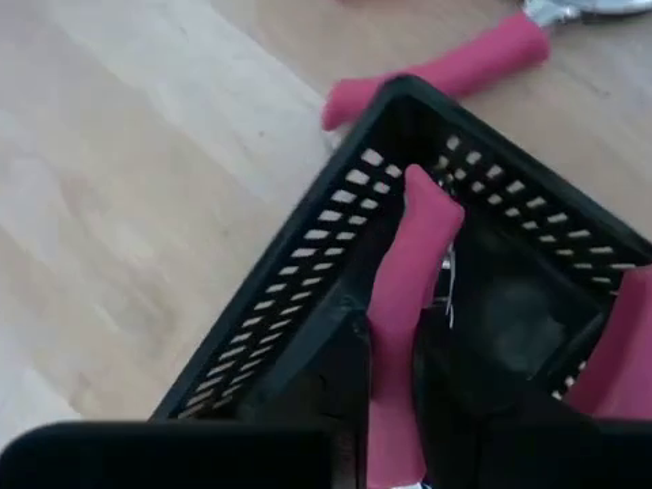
Distance between the small black slotted tray @ (315,287) and the spot at (510,19) please
Answer in centimetres. 11.2cm
Is it more than 3cm from the camera to the spot at (461,423)? Reply YES or NO. YES
The spot at (177,159) is how far from the camera? Answer in centimetres. 19.6cm
